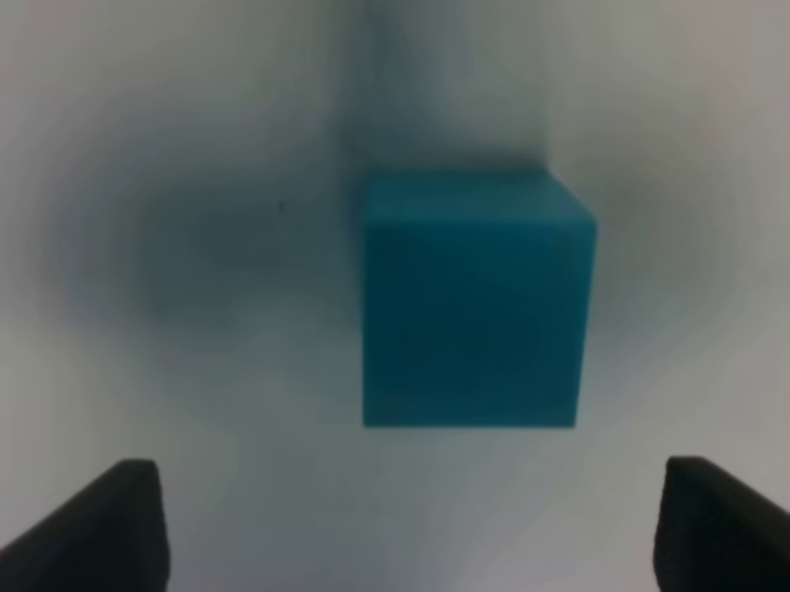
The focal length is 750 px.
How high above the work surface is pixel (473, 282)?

1.6 inches

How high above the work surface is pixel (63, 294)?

0.0 inches

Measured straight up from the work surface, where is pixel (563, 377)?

1.5 inches

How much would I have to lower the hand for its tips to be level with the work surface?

2.4 inches

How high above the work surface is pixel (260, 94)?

0.0 inches

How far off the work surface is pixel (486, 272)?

1.6 inches

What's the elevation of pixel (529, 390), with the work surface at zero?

1.5 inches

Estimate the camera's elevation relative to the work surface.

6.7 inches

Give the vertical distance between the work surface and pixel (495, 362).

1.6 inches

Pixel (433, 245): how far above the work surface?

1.6 inches

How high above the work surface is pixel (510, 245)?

1.6 inches

